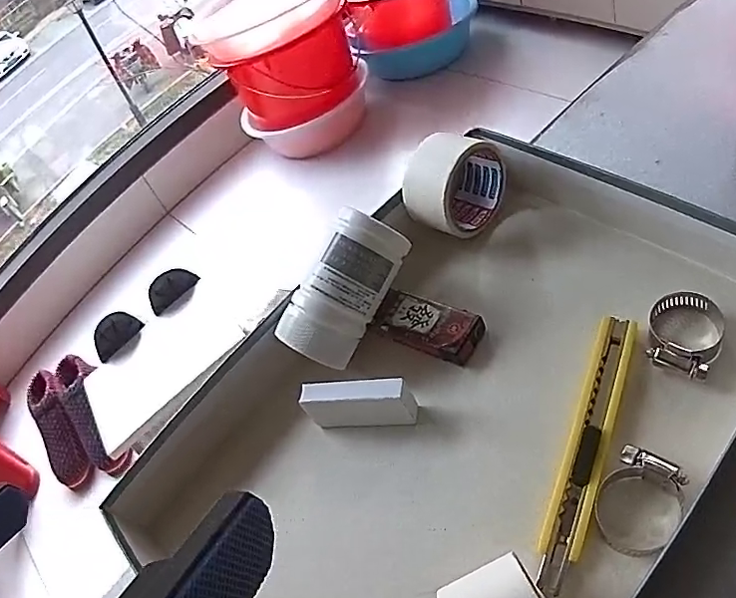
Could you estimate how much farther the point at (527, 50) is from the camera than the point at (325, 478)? 116 centimetres
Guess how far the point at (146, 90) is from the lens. 144 centimetres
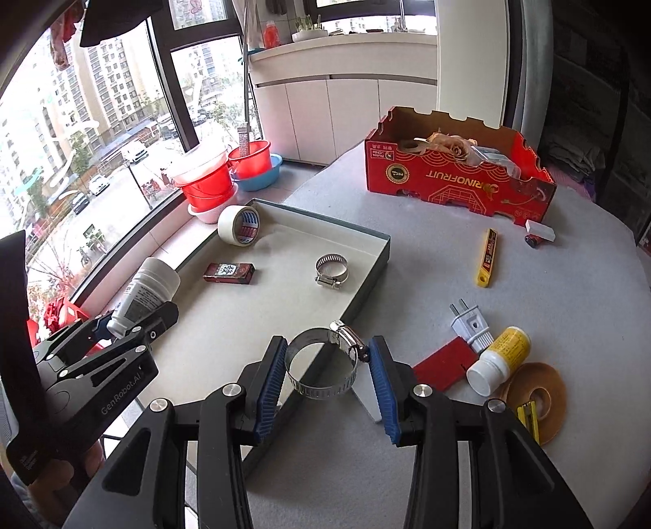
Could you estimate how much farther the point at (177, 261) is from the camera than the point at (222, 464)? 112 centimetres
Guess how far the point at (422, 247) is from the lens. 29 centimetres
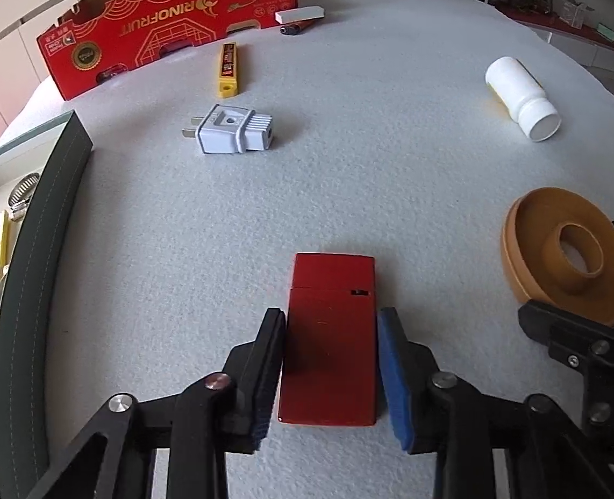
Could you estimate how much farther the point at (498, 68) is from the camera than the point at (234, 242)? 3 centimetres
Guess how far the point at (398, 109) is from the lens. 20 centimetres
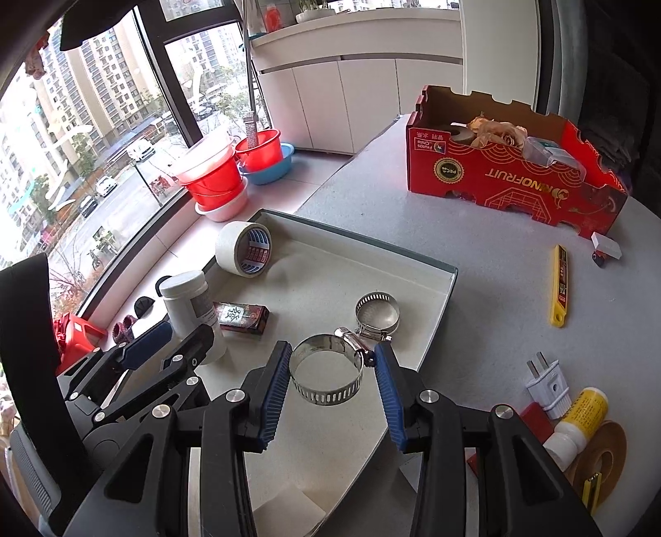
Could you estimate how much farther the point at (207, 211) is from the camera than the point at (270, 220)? 92 centimetres
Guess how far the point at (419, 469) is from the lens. 13 centimetres
